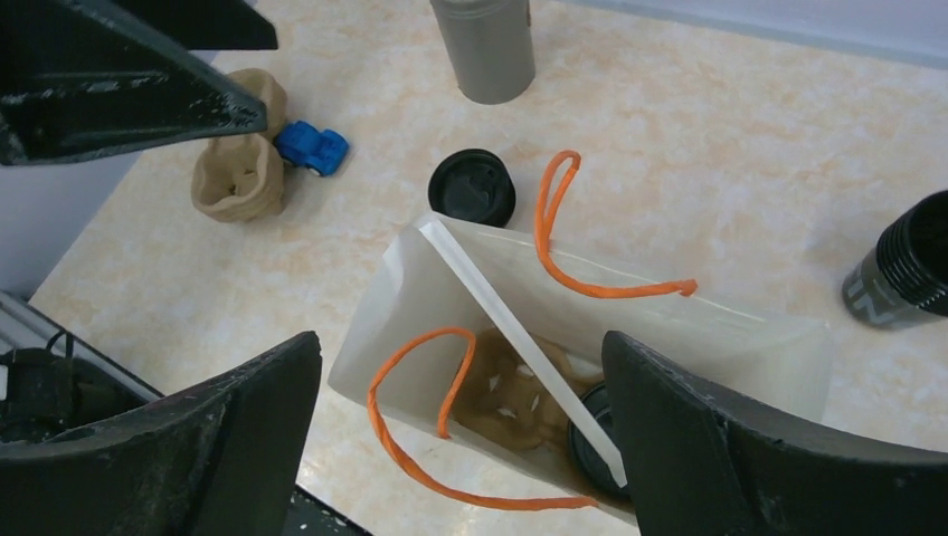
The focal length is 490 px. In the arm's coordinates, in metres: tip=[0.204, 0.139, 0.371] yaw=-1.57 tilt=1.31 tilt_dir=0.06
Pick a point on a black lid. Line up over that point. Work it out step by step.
Black lid: pixel (472, 195)
Where the gripper would land: (539, 442)
Error right in the picture ≈ -0.059 m
Error up in the picture ≈ 0.257 m
Picture right, in the arm's axes = (cos(yaw), sin(yaw)) = (cos(-1.57), sin(-1.57)) = (0.001, -1.000)
Picture up, in the arm's axes = (-sin(yaw), cos(yaw)) = (1.000, 0.001)
Move = error right × picture right + error up × picture up = -0.059 × (0.001, -1.000) + 0.257 × (1.000, 0.001) = (0.257, 0.059) m
New position = tip + move = (0.204, 0.139) + (0.257, 0.059) = (0.461, 0.198) m
Distance to move = √(0.257² + 0.059²) = 0.264 m
Lined up before moving (within 0.02 m)? 0.264 ≥ 0.02, so no
